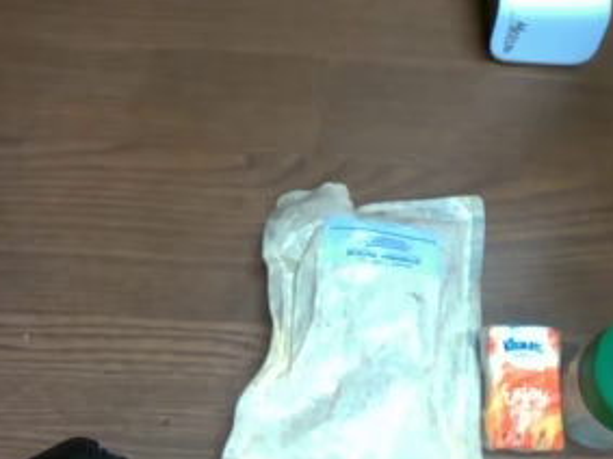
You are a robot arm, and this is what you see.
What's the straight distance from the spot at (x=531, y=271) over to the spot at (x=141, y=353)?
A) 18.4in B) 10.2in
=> B)
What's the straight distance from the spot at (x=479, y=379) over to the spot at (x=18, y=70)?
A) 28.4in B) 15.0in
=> B)
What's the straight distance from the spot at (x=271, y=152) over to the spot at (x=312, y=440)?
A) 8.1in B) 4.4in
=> A)
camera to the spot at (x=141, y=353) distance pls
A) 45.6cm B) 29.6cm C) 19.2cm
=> A)
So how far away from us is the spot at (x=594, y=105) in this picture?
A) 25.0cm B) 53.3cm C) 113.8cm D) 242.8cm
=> B)
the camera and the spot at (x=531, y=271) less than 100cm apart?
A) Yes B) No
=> A)
